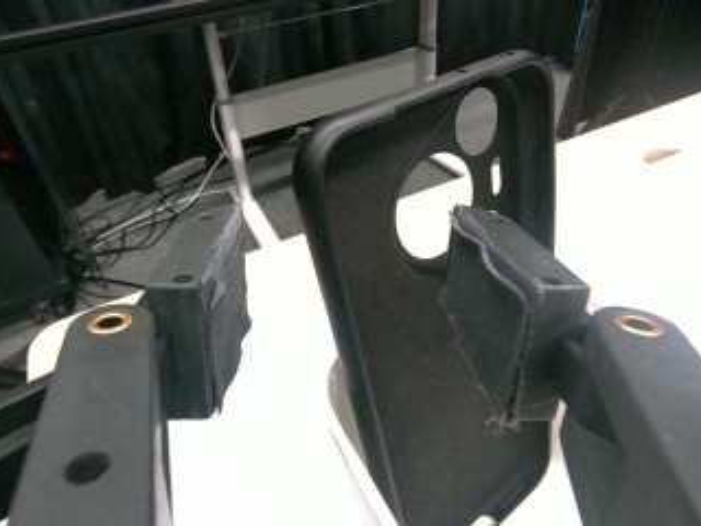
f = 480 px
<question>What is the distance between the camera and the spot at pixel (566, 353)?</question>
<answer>around 7.9 centimetres</answer>
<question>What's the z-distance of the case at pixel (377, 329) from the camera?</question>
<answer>around 12.2 centimetres</answer>
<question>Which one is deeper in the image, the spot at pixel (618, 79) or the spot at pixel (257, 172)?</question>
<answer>the spot at pixel (257, 172)</answer>
